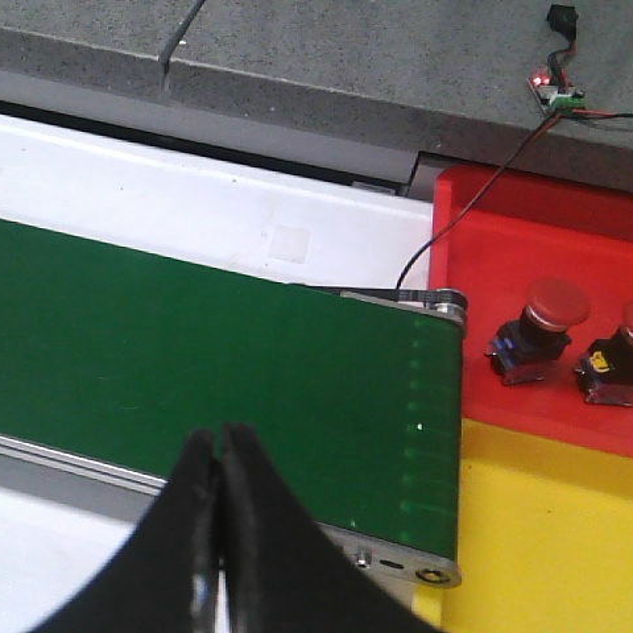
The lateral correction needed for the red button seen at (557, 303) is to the right.
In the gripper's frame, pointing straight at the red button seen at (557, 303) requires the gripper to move down.
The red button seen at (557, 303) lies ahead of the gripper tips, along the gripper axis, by 27.3 cm.
